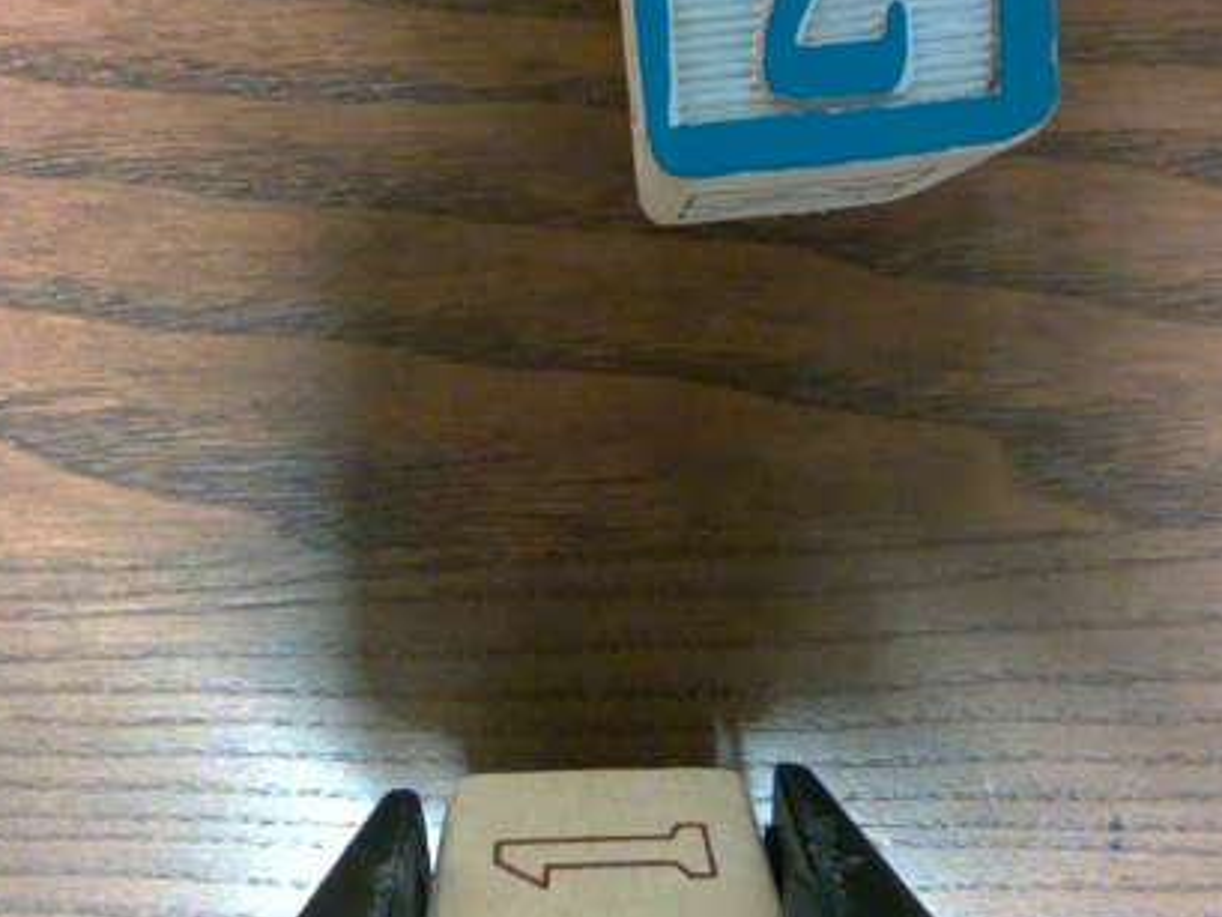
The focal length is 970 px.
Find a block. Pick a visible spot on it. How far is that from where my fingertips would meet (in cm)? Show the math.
Where the fingertips would meet: pixel (571, 875), depth ≈ 9.5 cm
Block: pixel (826, 94), depth ≈ 6.9 cm
Forward = object depth - fingertip depth = 6.9 - 9.5 = -2.6 cm
Right of the fingertips ≈ 1.8 cm
Down from the fingertips ≈ -6.5 cm
Total distance = sqrt(forward^2 + right^2 + down^2) = sqrt((-2.6)^2 + 1.8^2 + (-6.5)^2) = 7.2 cm
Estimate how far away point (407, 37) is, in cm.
9.8
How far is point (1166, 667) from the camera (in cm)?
10.6
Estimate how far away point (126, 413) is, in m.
0.106
